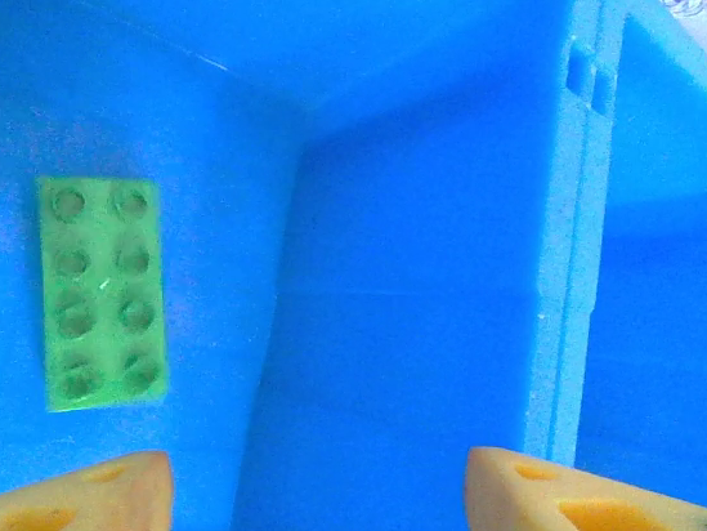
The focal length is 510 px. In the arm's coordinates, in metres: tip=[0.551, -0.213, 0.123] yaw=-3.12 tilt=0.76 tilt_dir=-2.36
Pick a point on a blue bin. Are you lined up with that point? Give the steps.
Blue bin: pixel (381, 157)
Where the gripper would land if it went straight down: (161, 404)
Error right in the image ≈ 0.051 m
Error up in the image ≈ 0.078 m
Image right, in the arm's axes = (cos(yaw), sin(yaw)) = (cos(-3.12), sin(-3.12)) = (-1.000, -0.022)
Image up, in the arm's axes = (-sin(yaw), cos(yaw)) = (0.022, -1.000)
Move = error right × image right + error up × image up = 0.051 × (-1.000, -0.022) + 0.078 × (0.022, -1.000) = (-0.049, -0.079) m
Goal = tip + move = (0.551, -0.213) + (-0.049, -0.079) = (0.502, -0.292) m
Distance to move = √((-0.049)² + (-0.079)²) = 0.093 m
Lined up (within 0.02 m)? 0.093 ≥ 0.02, so no
